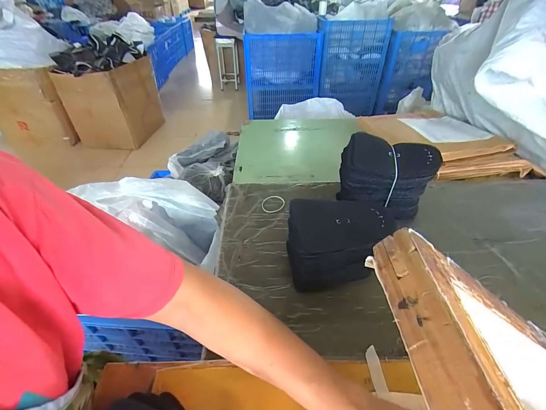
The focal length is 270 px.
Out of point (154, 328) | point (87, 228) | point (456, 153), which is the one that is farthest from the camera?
point (456, 153)

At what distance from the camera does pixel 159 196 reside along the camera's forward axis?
785 millimetres

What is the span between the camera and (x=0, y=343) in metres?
0.157

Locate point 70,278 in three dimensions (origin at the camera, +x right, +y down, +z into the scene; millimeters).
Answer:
(-151, 55, 202)

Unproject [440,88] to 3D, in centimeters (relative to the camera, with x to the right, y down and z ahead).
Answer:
(58.4, -40.5, 94.7)

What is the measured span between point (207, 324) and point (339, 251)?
0.682ft

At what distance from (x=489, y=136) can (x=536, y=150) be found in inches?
5.42

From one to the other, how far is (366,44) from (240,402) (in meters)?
2.633

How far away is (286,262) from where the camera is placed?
491mm

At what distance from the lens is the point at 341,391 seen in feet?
0.885

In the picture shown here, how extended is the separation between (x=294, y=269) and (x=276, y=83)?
217.4cm

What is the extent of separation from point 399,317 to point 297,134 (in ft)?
3.063

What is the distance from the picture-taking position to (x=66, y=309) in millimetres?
211

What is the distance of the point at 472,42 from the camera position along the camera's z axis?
32.90 inches

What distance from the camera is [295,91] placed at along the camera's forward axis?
239.2cm

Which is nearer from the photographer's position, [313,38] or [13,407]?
[13,407]

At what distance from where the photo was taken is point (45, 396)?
0.171m

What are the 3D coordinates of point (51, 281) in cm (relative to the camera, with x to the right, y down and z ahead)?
(-16.0, 5.5, 19.5)

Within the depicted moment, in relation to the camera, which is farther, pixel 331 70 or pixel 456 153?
pixel 331 70

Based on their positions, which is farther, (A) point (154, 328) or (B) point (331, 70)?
(B) point (331, 70)

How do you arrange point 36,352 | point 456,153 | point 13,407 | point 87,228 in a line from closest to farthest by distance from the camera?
1. point 13,407
2. point 36,352
3. point 87,228
4. point 456,153

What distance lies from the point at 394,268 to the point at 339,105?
1528 mm

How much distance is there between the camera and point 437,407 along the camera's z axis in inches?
4.91
